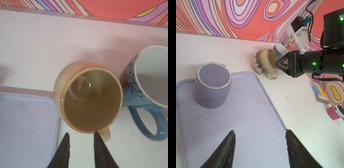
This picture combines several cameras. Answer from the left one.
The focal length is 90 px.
Is the blue mug at (163, 78) located on the left relative to the gripper in this image? True or false? False
How far forward until the jaws are level with the blue mug at (163, 78) in millimetres? A rough figure will do. 76 mm
